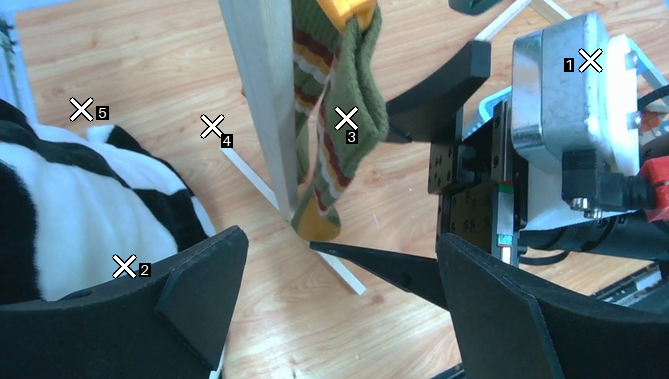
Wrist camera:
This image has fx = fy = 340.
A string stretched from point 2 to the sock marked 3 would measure 17 centimeters.
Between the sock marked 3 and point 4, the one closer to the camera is the sock marked 3.
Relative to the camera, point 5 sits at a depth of 48 centimeters.
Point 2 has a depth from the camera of 20 centimeters.
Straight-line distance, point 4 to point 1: 47 centimeters.
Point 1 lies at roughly 10 centimeters from the camera.
